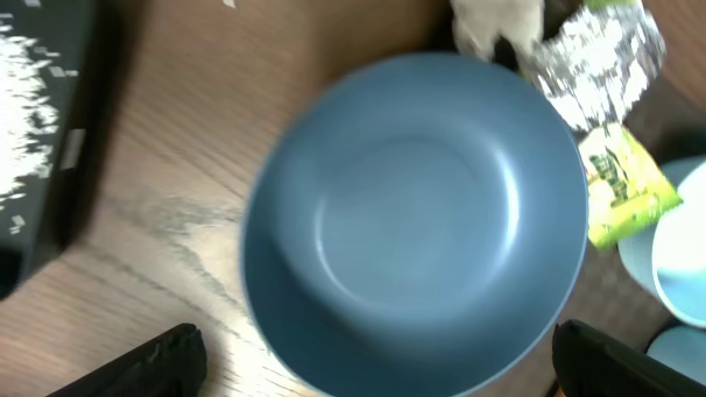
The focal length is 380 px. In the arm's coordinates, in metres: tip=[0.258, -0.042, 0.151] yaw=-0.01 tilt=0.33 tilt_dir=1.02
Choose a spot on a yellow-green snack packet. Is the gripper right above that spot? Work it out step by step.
Yellow-green snack packet: at (633, 193)
Where the gripper would land: (332, 223)
Gap right in the picture ≈ 0.184 m
Gap up in the picture ≈ 0.022 m
Picture right, in the arm's axes = (cos(yaw), sin(yaw)) = (cos(-0.01), sin(-0.01)) = (1.000, -0.010)
Picture up, in the arm's axes = (-sin(yaw), cos(yaw)) = (0.010, 1.000)
Move = gap right × picture right + gap up × picture up = 0.184 × (1.000, -0.010) + 0.022 × (0.010, 1.000) = (0.184, 0.020) m
Target = tip + move = (0.258, -0.042) + (0.184, 0.020) = (0.442, -0.022) m
Distance to move = √(0.184² + 0.020²) = 0.185 m
Lined up (within 0.02 m)? 0.185 ≥ 0.02, so no
